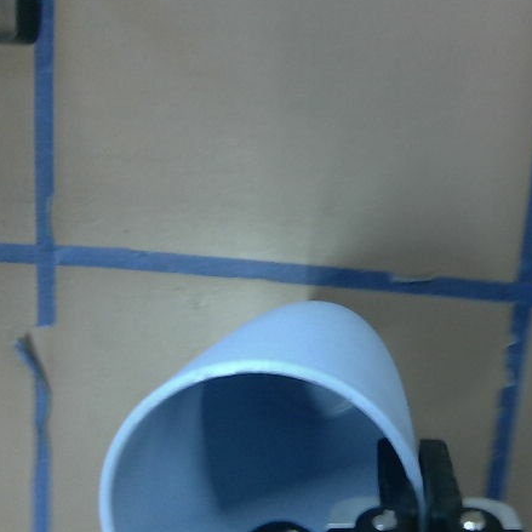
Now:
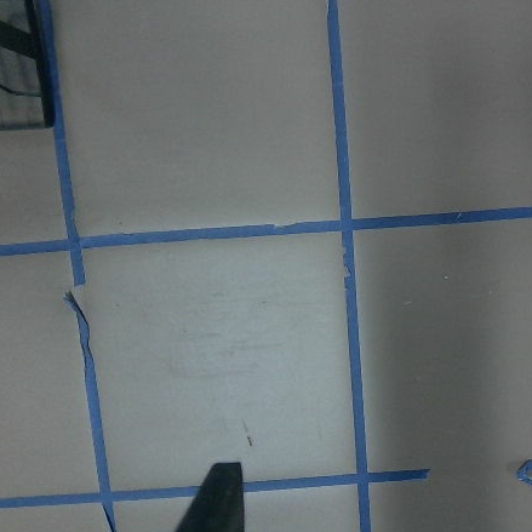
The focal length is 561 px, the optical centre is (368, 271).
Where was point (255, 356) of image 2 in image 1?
hidden
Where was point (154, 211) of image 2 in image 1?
[186, 219]
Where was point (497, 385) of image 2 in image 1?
out of view
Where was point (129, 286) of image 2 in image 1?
[125, 341]
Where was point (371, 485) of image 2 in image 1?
out of view
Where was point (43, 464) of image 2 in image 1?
out of view
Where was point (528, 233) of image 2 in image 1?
out of view
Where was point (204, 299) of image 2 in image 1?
hidden
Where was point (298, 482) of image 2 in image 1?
out of view
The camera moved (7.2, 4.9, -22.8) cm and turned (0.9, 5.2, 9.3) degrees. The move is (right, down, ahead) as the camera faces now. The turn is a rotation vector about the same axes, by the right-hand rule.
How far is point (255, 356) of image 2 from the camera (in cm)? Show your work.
In image 1: hidden, so can't triangulate
Depth by eye ≈ 51.3 cm
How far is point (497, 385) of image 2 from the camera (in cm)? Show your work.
In image 1: out of view, so can't triangulate
Depth by eye ≈ 52.4 cm
